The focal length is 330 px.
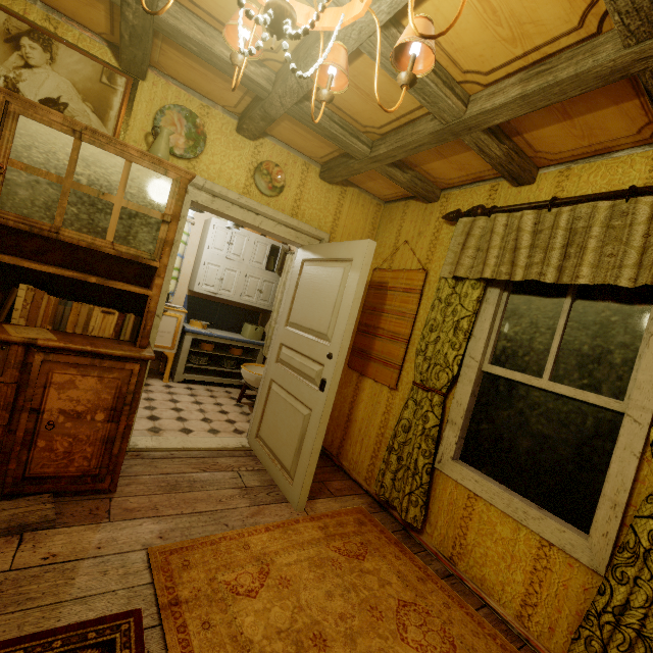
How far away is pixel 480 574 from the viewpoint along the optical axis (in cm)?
212

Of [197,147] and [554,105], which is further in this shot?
[197,147]

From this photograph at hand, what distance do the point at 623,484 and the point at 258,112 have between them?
317 centimetres

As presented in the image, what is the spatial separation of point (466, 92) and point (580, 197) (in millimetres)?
923

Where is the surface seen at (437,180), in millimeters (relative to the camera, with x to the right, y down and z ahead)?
(985, -1303, 2906)

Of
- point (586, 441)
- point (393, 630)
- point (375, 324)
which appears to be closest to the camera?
point (393, 630)

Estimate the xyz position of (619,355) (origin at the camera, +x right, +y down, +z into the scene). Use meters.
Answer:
(1.66, 0.16, 1.85)

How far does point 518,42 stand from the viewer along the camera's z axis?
58.4 inches

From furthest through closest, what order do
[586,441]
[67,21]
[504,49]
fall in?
[67,21] → [586,441] → [504,49]

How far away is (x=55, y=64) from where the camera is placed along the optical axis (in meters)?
2.11

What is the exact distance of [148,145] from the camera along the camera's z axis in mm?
2447

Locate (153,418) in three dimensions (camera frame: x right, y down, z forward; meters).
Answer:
(-1.80, 0.96, 3.41)

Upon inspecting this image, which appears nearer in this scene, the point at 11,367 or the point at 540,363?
the point at 11,367

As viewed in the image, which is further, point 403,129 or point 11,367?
point 403,129

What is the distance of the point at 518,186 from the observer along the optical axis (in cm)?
244

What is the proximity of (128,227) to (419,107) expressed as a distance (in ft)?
6.57

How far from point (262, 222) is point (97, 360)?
172cm

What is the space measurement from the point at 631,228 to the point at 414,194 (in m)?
1.70

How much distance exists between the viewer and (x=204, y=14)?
1797 mm

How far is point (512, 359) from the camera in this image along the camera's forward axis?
232cm

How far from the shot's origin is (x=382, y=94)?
2.04 metres

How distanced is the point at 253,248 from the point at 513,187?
372 centimetres

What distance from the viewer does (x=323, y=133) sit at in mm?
2436
